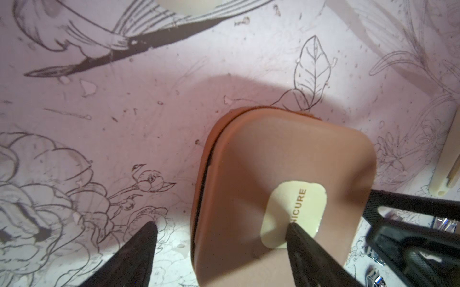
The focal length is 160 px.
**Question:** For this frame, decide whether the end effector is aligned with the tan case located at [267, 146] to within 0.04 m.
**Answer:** Nope.

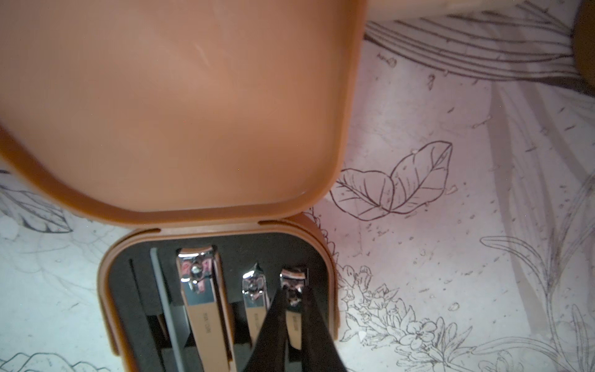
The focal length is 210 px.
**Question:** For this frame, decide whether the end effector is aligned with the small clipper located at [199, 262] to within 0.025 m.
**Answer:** Nope.

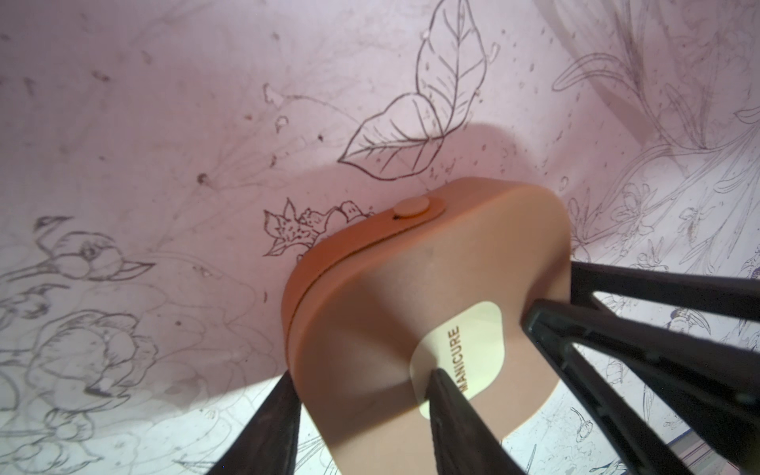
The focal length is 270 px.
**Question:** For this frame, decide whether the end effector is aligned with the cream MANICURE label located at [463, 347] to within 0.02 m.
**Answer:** Nope.

